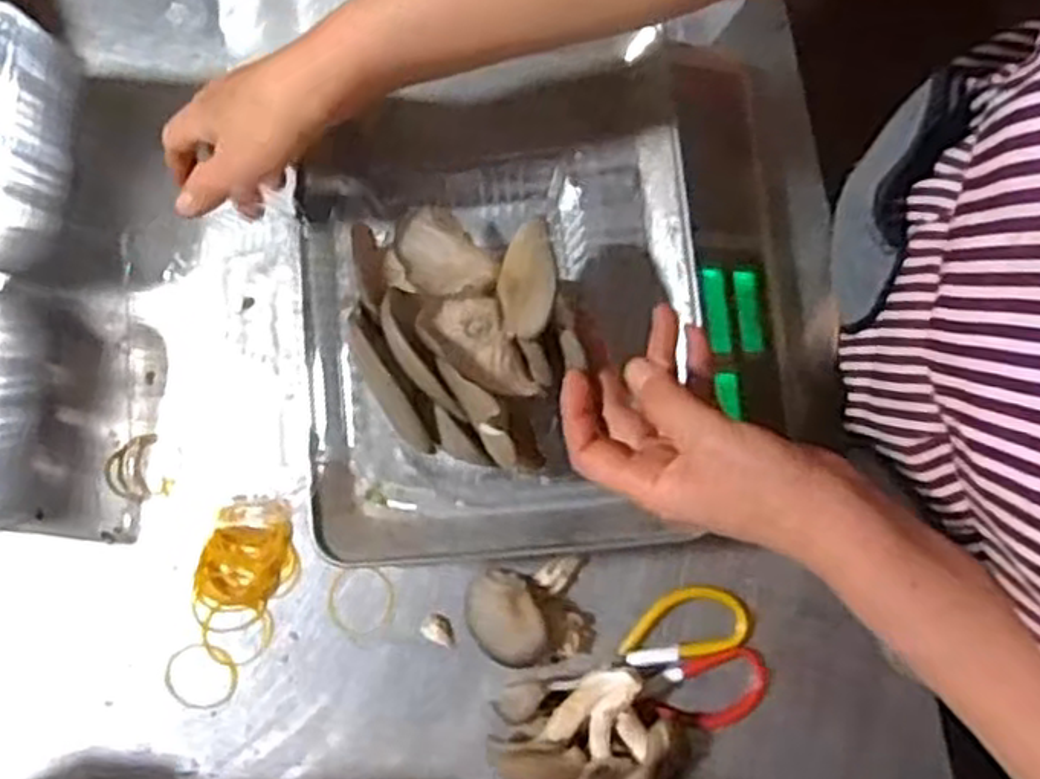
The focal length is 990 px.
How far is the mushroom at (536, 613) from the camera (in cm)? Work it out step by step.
Edge pixels: (465, 620), (591, 620)
Actual span ≈ 8.2 cm
Span in the image = 591 - 465 = 126 px
Depth = focal length · actual span / span in the image = 990 · 8.2 / 126 = 64.4 cm
